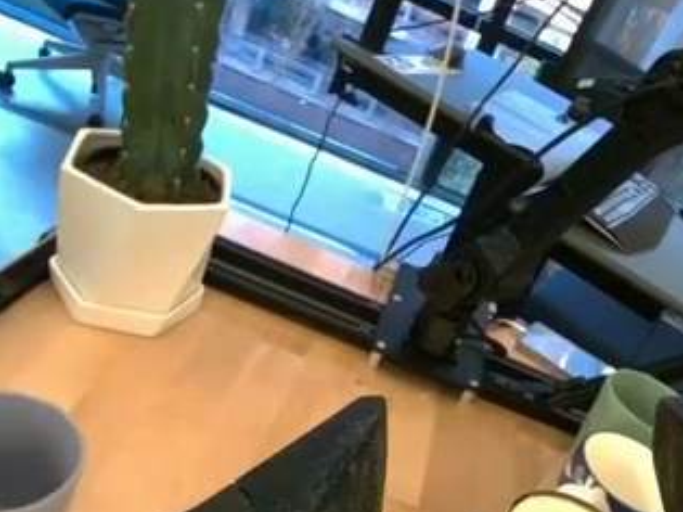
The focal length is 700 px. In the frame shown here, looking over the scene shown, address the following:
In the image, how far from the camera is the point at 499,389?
0.749 meters

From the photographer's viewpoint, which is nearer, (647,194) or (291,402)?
(291,402)

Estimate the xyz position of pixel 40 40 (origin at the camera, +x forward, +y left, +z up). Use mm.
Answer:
(3670, 1410, 1022)

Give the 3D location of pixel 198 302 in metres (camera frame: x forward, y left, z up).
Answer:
(0.723, 0.137, -0.047)

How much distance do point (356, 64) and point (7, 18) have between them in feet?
9.956

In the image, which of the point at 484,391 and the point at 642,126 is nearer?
the point at 642,126

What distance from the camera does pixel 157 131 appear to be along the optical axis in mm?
600

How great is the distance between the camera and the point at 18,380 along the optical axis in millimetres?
575

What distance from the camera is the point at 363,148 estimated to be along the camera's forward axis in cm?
351.9

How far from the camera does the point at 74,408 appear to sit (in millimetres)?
569

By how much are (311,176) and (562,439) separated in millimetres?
2604

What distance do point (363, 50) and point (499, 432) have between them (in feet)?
2.711

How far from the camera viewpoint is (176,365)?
64.7cm

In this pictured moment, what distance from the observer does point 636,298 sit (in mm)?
1066

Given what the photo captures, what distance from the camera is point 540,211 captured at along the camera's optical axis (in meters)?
0.610

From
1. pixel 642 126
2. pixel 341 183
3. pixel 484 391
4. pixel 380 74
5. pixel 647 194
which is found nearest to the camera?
pixel 642 126

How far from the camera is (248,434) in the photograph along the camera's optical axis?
1.971 ft

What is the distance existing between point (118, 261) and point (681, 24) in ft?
3.832

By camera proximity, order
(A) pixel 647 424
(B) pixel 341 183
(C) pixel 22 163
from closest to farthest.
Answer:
(A) pixel 647 424
(C) pixel 22 163
(B) pixel 341 183

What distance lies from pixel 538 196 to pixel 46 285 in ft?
1.490

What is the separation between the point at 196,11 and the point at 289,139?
10.014 ft

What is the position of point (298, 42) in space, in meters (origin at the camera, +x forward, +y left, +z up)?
(3.556, 0.192, 1.035)

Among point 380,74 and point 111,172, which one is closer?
point 111,172
